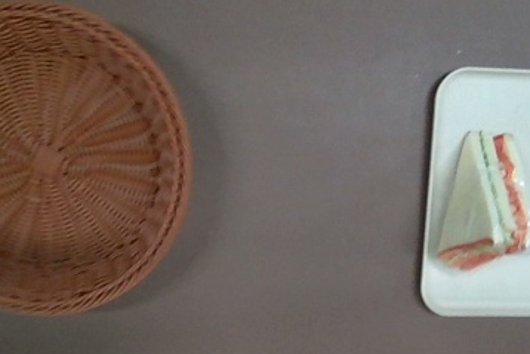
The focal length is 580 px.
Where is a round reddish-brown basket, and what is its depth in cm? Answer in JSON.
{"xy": [33, 145], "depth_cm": 57.8}
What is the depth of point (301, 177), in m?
0.611
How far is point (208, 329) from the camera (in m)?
0.638
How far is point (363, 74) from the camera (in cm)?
59.4
